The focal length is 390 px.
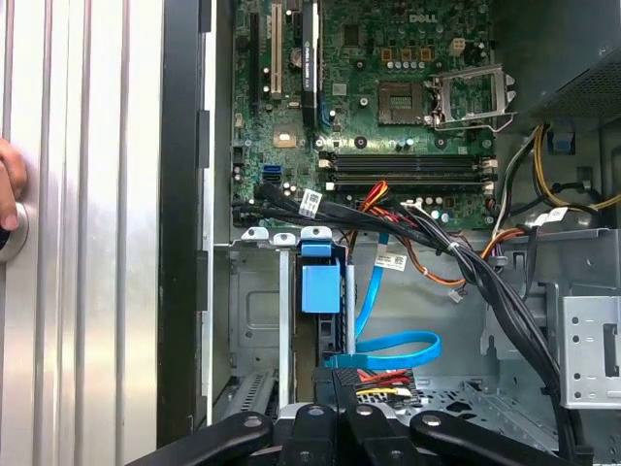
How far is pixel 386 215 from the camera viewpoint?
307 mm

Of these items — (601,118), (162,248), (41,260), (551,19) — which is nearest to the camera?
(162,248)

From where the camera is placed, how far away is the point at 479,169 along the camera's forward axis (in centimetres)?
34.6

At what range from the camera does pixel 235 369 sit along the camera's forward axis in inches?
14.30

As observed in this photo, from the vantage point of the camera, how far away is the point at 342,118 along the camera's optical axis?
36.3 centimetres

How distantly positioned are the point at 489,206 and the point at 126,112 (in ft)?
1.190

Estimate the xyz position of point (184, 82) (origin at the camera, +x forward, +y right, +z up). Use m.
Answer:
(0.204, -0.066, 0.083)

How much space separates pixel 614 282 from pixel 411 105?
222 mm

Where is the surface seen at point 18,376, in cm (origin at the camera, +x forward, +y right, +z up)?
(37.2, -28.2, -13.6)

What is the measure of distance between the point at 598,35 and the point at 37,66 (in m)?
0.481

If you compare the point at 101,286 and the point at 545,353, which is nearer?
the point at 545,353

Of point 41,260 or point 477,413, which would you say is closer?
point 477,413

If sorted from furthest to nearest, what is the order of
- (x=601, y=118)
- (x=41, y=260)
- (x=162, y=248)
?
(x=41, y=260)
(x=601, y=118)
(x=162, y=248)

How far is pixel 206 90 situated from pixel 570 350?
24.4cm

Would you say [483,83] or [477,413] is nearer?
[477,413]

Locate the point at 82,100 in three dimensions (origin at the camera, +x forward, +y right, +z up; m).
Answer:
(0.384, -0.227, 0.138)

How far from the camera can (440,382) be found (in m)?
0.363

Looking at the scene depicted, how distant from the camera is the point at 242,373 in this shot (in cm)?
36.4

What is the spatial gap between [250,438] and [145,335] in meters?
0.309

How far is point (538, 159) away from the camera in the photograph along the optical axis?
1.099 ft

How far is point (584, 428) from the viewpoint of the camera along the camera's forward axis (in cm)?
23.9

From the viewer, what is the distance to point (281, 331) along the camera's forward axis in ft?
0.708

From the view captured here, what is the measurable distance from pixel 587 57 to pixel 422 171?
0.460 ft
